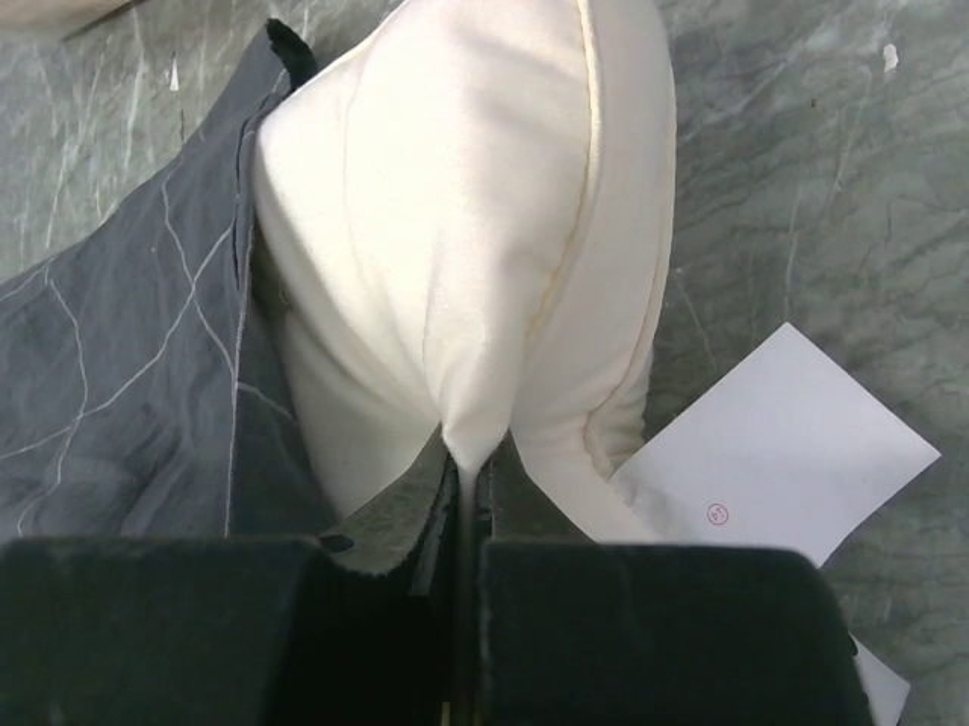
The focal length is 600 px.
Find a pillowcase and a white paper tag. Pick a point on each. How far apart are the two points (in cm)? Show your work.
Pillowcase: at (121, 348), depth ≈ 26.5 cm
White paper tag: at (772, 439), depth ≈ 17.3 cm
Offset in the image plane ≈ 25.1 cm
Depth offset = 26.5 − 17.3 = 9.2 cm
Straight-line distance = √(offset in the image plane² + depth offset²) = √(25.1² + 9.2²) = 26.7 cm
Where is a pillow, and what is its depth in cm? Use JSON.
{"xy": [470, 227], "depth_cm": 13.0}
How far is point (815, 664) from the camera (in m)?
0.03
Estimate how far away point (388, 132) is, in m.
0.15
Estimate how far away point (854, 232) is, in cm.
17.5
